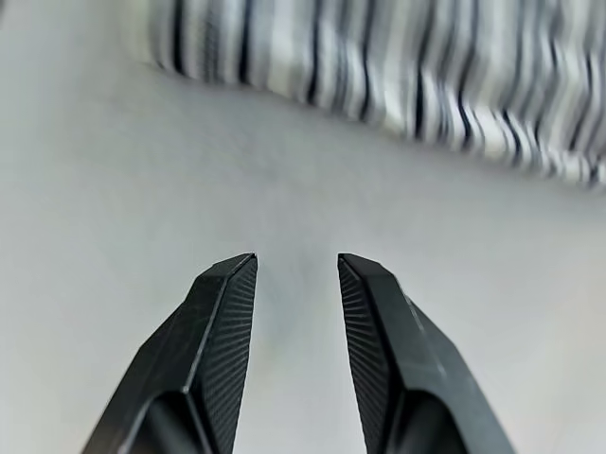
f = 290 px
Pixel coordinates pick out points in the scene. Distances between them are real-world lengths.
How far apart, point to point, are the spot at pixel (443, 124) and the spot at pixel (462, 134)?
11 mm
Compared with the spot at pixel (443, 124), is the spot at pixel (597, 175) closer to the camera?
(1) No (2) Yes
1
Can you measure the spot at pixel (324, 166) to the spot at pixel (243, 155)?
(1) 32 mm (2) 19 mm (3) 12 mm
1
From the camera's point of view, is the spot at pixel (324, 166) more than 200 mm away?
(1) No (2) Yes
1
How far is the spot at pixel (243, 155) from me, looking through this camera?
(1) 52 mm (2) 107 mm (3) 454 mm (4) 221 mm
2
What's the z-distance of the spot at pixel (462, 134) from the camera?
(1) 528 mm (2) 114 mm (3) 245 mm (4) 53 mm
2
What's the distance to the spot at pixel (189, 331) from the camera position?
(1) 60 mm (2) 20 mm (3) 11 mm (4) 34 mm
1
